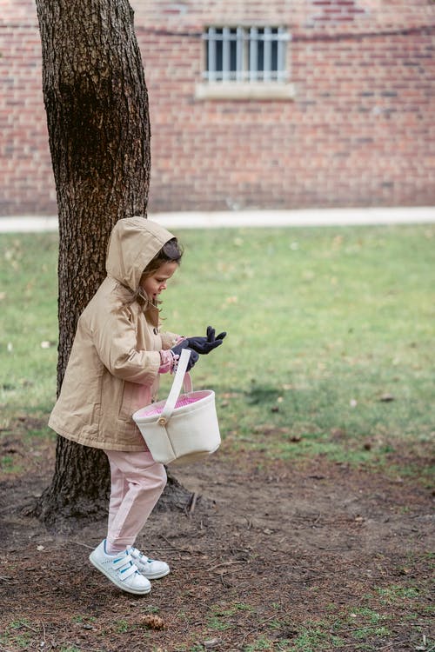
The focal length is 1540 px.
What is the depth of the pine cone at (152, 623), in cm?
564.7
